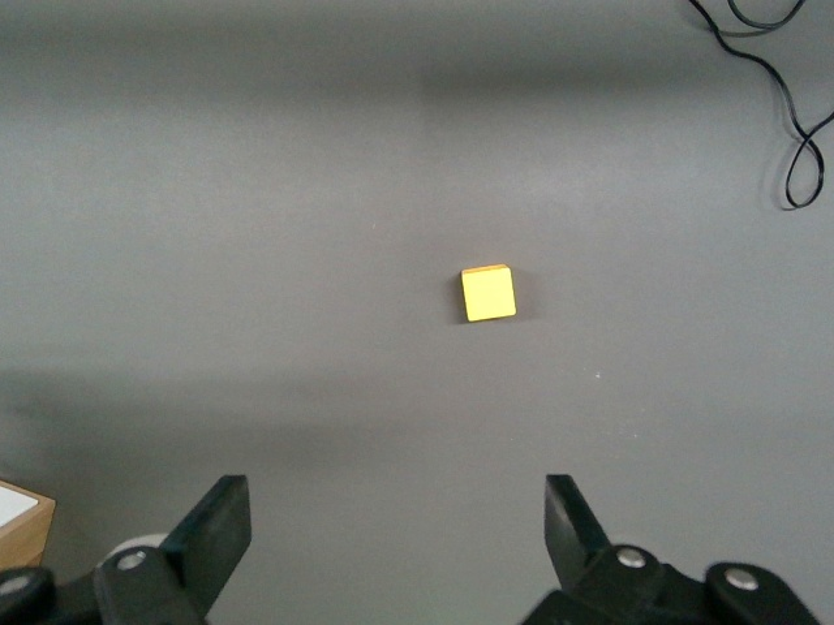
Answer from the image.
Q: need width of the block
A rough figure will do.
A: 53 mm, roughly.
